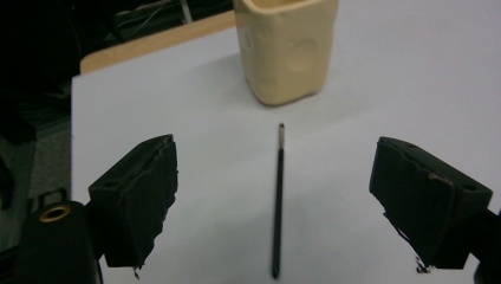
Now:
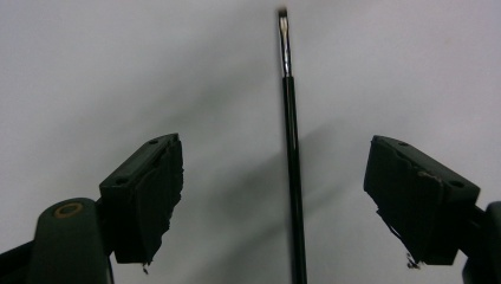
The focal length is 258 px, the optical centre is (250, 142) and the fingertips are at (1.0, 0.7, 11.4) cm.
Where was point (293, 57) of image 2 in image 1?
[286, 143]
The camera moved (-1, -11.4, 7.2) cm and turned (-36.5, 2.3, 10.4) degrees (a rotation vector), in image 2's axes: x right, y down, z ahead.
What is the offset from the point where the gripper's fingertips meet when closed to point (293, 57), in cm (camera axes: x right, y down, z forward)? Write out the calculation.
In image 1: (286, 143)
Lens distortion: small
With the camera's turn undone = (286, 143) rotated by (36.5, -2.3, -10.4) degrees = (264, -54)
Parallax in y = -54 - 57 = -111 px
Pixels from centre = -54 - 142 = -196 px
Depth = (focal length * move down - pixels from centre * move ahead) / parallax = (258 * (-11.4) - (-196) * 7.2) / (-111) = (-2941.2 - (-1411.2)) / (-111) = -1530 / (-111) = 13.8 cm
Right of the camera = (x - centre x) * depth / focal length = (293 - 250) * 13.8 / 258 = 2.3 cm
Down from the camera = (y - centre y) * depth / focal length = (57 - 142) * 13.8 / 258 = -4.5 cm
Offset = (right, down, depth) - fingertips = (2.3, -4.5, 13.8) - (1.0, 0.7, 11.4) = (1.3, -5.2, 2.4) cm
Between the fingers? no
